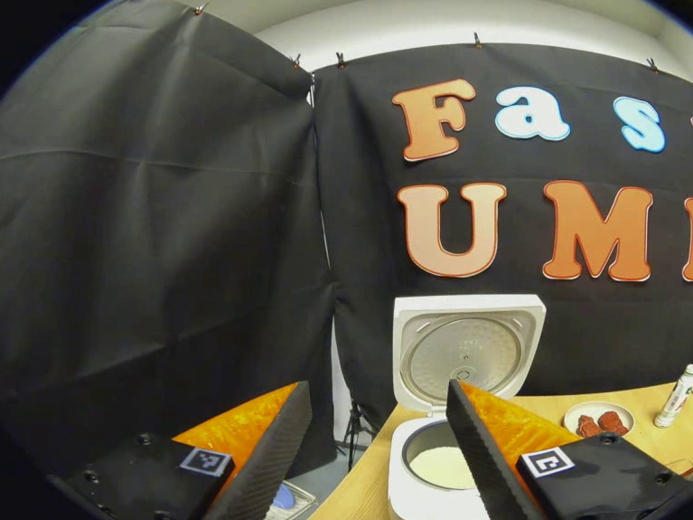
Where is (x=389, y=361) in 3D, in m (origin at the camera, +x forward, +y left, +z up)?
(1.027, -0.158, -0.437)

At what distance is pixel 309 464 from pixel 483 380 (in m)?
0.989

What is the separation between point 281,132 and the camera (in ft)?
2.829

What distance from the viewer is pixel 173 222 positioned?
20.62 inches

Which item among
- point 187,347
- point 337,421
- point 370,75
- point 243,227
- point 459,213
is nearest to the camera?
point 187,347

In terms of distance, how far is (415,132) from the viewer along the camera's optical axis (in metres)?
0.874

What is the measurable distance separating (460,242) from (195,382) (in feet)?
2.772

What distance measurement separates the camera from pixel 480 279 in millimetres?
811

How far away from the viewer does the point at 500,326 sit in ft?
1.262

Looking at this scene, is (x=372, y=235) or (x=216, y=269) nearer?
(x=216, y=269)

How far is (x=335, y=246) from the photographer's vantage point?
1058 millimetres

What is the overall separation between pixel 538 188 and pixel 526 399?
0.710m

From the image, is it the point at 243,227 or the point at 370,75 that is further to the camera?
the point at 370,75

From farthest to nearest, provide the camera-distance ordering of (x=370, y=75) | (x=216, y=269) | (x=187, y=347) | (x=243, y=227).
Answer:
(x=370, y=75) > (x=243, y=227) > (x=216, y=269) > (x=187, y=347)

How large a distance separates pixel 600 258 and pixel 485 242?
371 millimetres

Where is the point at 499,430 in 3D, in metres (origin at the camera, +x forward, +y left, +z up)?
(0.082, -0.057, -0.076)

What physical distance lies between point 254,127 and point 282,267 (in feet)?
1.594

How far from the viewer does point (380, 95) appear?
36.42 inches

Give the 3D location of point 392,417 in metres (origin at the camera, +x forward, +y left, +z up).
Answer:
(0.674, -0.113, -0.487)

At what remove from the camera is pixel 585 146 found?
0.583 meters

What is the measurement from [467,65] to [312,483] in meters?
2.093

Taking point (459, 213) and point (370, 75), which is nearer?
point (459, 213)

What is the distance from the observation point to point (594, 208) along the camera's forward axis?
1.948 ft
